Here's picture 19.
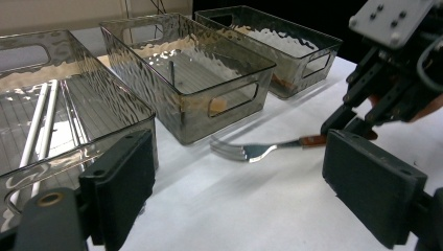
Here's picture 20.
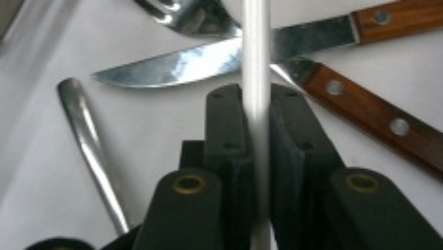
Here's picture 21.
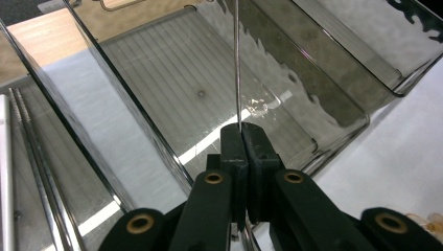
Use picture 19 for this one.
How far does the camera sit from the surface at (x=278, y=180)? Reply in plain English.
Close to 10.1 in.

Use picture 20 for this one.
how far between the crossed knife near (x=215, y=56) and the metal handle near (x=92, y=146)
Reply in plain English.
Approximately 2.5 in.

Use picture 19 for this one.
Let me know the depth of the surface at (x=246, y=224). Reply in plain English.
Maybe 8.4 in.

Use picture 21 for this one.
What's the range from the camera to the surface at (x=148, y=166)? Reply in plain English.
Depth: 8.6 in.

